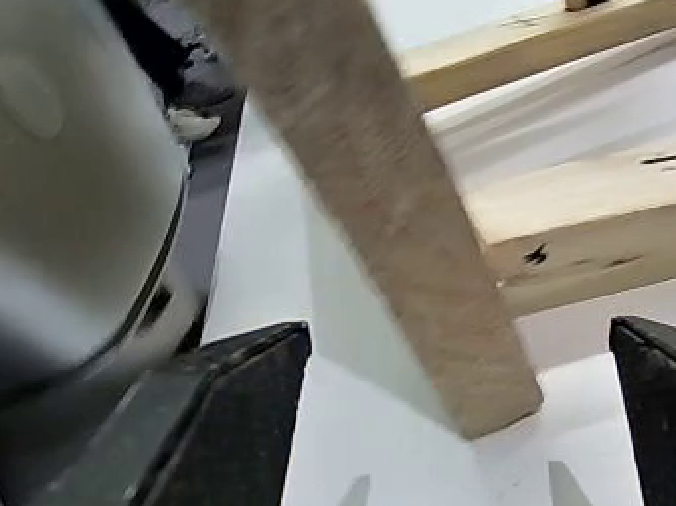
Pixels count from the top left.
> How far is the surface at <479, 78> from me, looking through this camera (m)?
Estimated at 0.288 m.
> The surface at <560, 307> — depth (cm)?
Depth: 17.2 cm.
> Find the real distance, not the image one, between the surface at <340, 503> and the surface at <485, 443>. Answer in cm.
Roughly 4.0 cm in a straight line.
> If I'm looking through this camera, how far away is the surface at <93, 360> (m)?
About 0.178 m.
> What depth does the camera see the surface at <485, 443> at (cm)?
Estimated at 14.8 cm.
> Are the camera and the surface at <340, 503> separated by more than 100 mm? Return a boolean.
True
